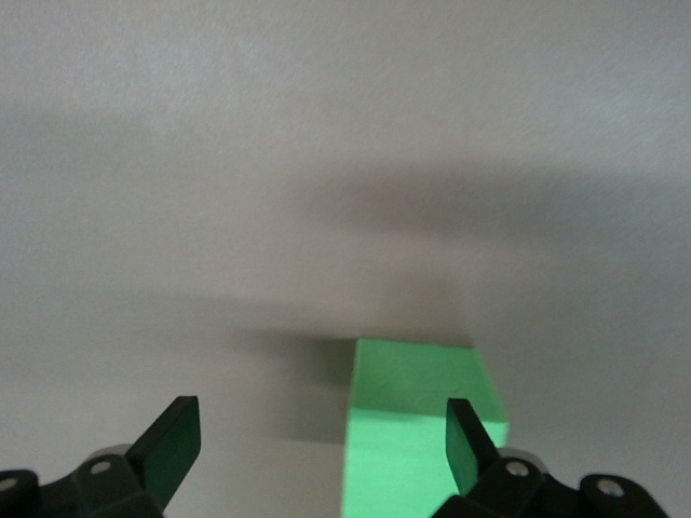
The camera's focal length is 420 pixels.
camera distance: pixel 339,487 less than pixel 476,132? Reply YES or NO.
NO.
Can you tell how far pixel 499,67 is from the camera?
18.0 centimeters.
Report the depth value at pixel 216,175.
19.8 centimeters.
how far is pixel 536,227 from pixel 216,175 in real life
15.5 centimeters.
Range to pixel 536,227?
20.0 centimeters.
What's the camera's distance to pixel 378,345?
21.4 centimeters.
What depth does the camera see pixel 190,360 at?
22.9 centimeters.
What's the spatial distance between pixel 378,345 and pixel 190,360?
10.4 centimeters.
